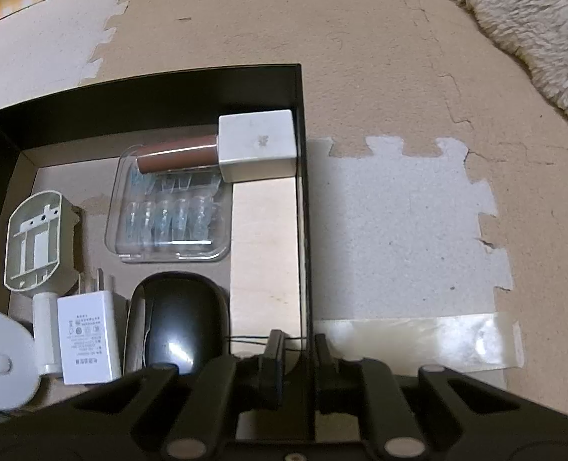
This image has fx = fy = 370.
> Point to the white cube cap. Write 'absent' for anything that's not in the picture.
240,148
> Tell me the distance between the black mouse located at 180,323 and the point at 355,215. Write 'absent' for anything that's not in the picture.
4.4in
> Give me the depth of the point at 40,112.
7.1in
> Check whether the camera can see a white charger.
Yes
